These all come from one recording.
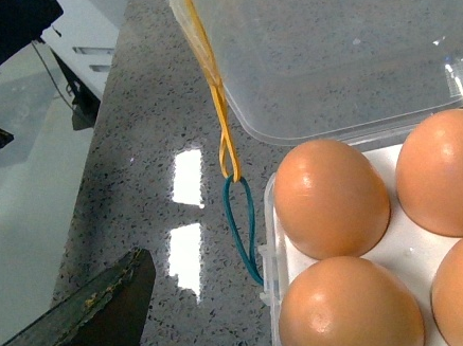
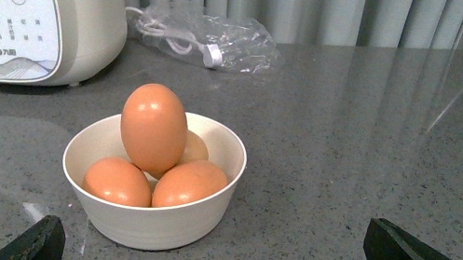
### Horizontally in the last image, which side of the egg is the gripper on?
Right

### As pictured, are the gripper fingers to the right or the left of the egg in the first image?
Left

